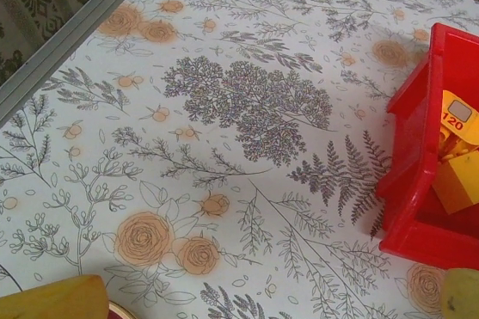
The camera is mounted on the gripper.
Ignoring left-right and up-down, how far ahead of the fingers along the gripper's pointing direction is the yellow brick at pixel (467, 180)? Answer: It's 15.8 centimetres.
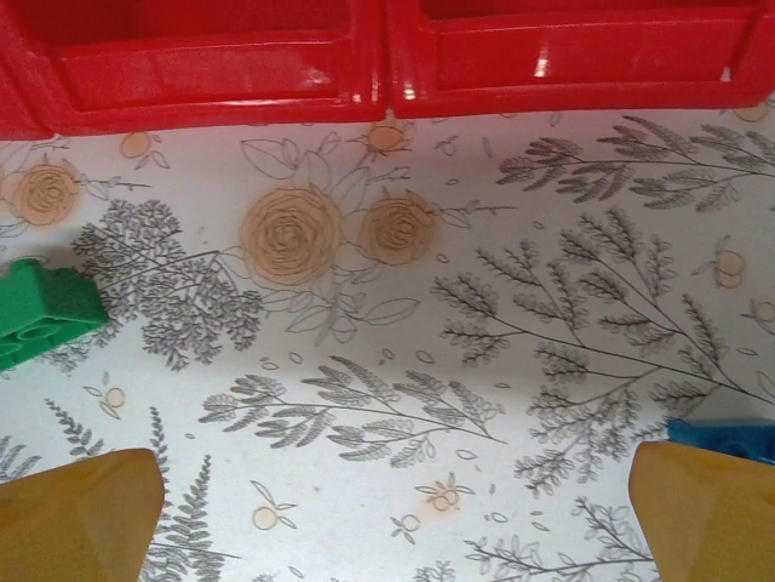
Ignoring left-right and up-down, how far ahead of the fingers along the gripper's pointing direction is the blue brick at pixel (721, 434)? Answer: It's 4.1 centimetres.
